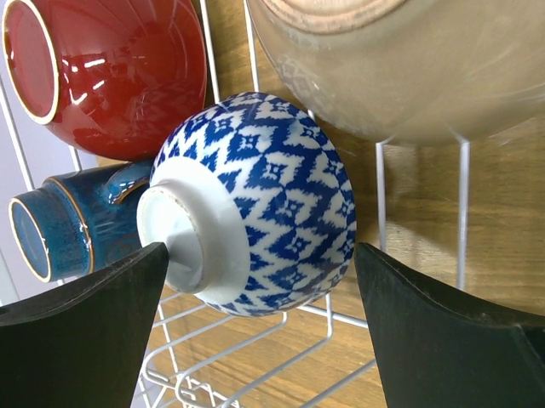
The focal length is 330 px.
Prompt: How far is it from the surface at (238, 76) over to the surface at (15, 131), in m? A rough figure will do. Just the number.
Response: 0.15

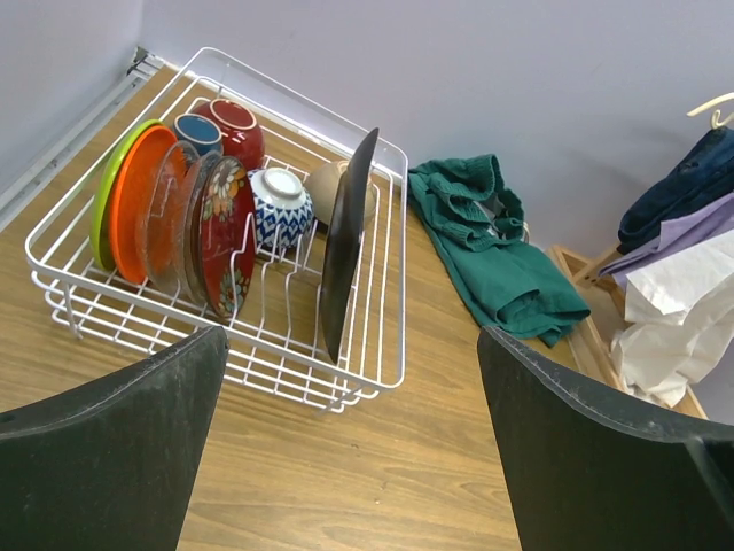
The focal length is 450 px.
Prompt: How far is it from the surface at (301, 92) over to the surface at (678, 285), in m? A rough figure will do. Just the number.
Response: 0.63

